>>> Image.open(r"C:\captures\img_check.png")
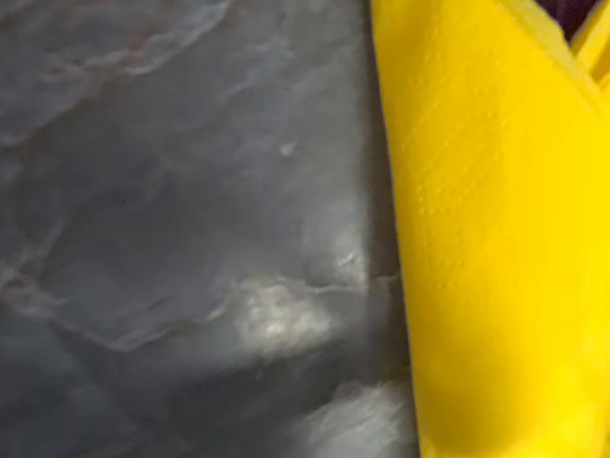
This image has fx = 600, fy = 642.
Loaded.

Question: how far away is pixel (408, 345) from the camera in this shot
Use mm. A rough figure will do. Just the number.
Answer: 114

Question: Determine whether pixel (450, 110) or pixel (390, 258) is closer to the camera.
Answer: pixel (450, 110)

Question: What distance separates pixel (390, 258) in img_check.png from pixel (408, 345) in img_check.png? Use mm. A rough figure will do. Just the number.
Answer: 18

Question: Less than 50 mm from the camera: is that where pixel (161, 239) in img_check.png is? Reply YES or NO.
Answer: NO.

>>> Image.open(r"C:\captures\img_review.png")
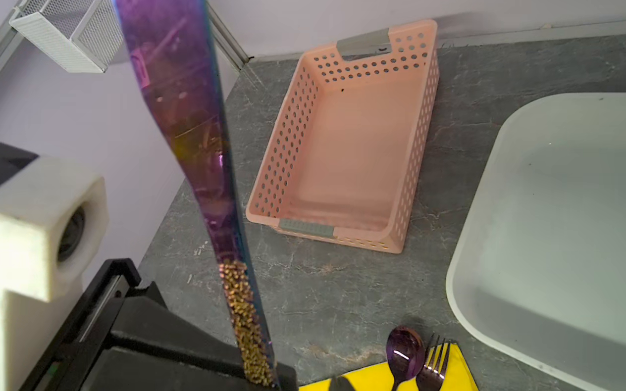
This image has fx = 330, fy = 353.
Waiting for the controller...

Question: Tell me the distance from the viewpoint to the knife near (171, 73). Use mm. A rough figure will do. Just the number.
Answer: 68

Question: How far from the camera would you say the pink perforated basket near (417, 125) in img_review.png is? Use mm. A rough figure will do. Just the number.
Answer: 431

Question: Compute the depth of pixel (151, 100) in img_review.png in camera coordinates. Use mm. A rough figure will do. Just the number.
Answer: 70

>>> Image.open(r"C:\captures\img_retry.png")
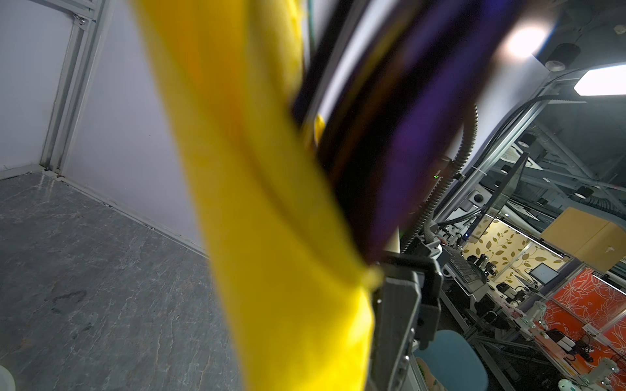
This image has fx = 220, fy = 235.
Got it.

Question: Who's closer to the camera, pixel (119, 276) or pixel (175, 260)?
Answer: pixel (119, 276)

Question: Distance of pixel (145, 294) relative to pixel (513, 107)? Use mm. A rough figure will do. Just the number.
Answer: 1026

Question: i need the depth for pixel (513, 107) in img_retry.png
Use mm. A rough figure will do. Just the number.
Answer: 617

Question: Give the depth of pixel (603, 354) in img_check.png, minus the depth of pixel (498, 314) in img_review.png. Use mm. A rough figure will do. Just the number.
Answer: -277

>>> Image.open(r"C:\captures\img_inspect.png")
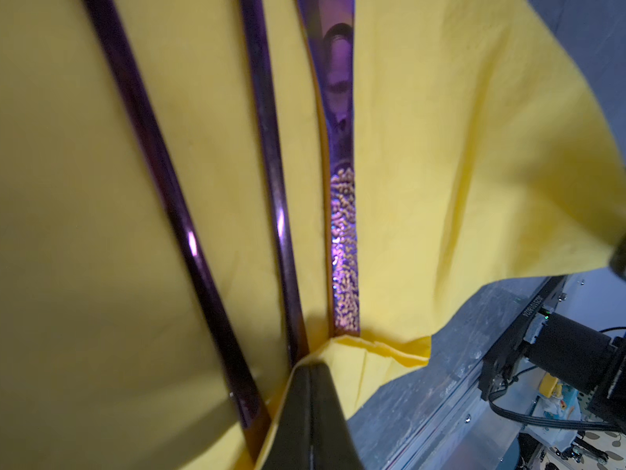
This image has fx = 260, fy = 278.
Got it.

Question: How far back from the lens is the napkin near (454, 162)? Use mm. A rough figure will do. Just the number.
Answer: 104

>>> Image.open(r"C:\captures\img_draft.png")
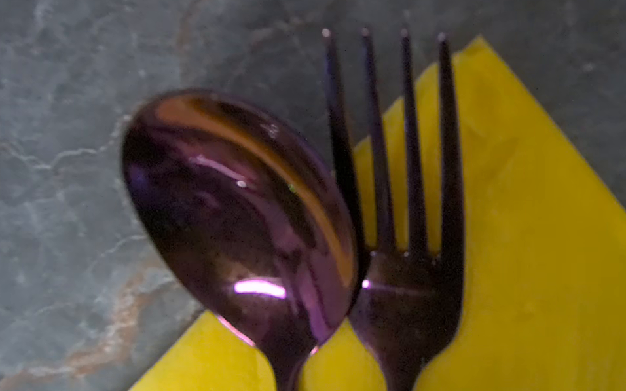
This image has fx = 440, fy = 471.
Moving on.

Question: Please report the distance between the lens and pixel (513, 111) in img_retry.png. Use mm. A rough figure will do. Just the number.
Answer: 621

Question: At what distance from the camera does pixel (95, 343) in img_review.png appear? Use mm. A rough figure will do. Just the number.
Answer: 121

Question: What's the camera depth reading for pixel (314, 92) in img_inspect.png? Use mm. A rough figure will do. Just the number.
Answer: 68

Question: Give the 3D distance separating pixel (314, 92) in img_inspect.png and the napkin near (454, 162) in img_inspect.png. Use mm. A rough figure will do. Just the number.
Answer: 66

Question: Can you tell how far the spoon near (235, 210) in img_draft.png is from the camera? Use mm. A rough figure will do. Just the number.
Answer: 69

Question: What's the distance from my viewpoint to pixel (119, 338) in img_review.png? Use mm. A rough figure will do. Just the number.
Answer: 127

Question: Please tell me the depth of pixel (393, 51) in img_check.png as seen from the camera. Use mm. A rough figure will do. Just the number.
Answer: 86

